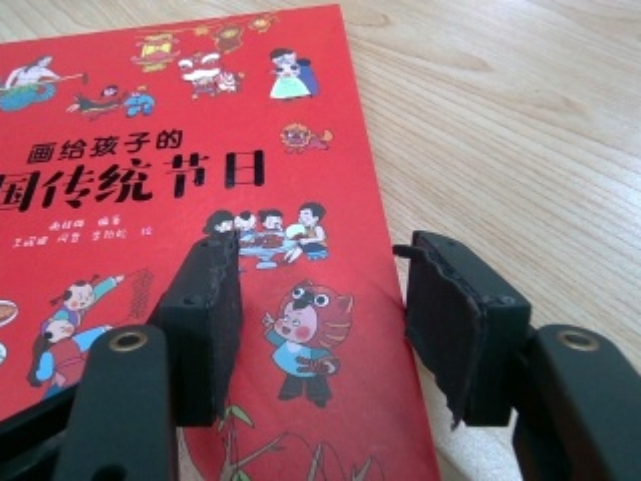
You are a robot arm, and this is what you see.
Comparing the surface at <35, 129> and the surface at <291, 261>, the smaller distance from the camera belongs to the surface at <291, 261>.
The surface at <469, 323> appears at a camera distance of 7.0 cm.
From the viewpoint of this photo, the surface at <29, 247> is 12.2 cm away.
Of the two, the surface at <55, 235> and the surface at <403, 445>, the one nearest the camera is the surface at <403, 445>.
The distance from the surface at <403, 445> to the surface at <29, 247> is 11.5 cm.
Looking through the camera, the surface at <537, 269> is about 12.7 cm away.
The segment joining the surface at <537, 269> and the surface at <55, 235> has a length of 14.0 cm.
